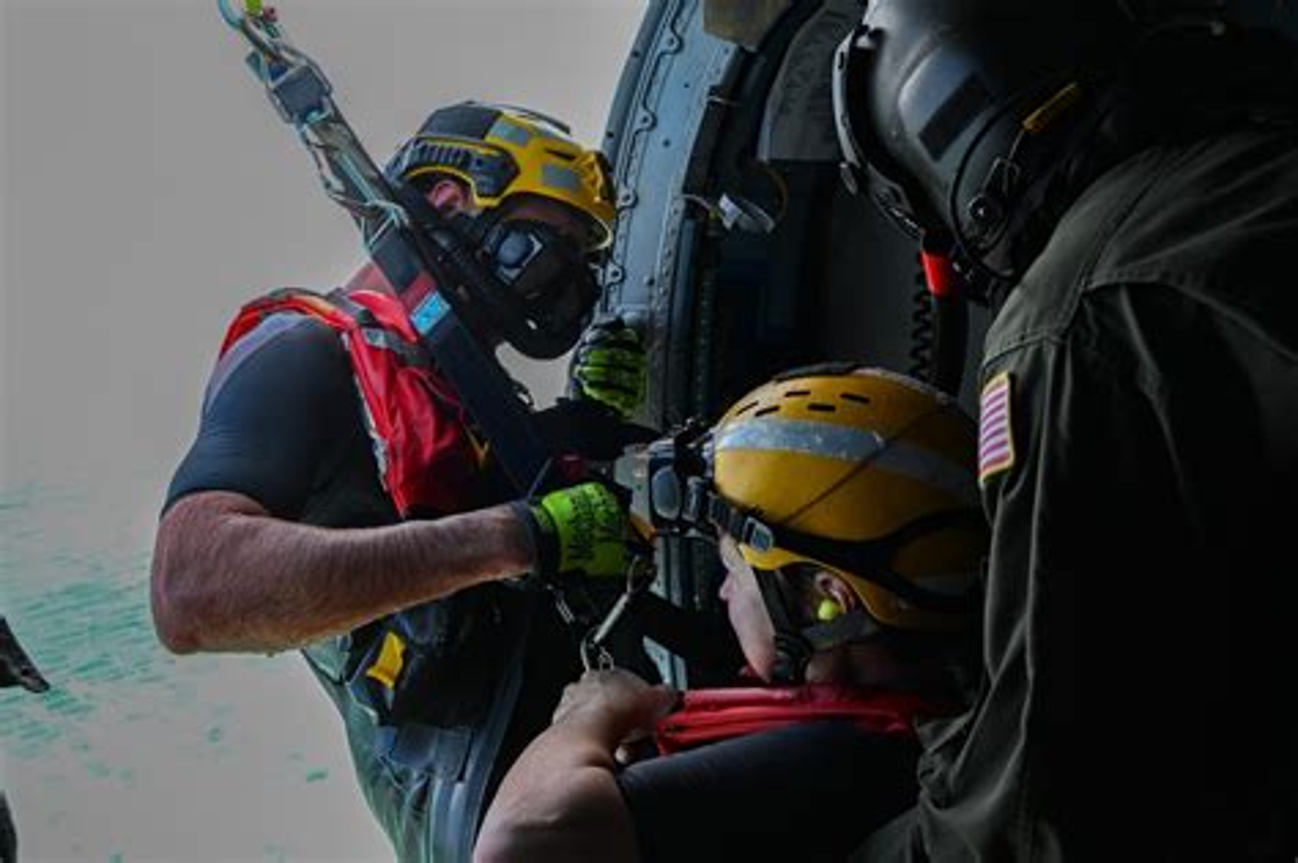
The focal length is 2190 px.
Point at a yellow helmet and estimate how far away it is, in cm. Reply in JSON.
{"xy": [858, 489], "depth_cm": 173.0}
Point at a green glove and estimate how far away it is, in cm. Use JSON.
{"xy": [579, 532], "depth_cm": 210.5}
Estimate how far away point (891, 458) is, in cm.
173.8
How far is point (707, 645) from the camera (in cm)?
222.2
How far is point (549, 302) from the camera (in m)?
2.349
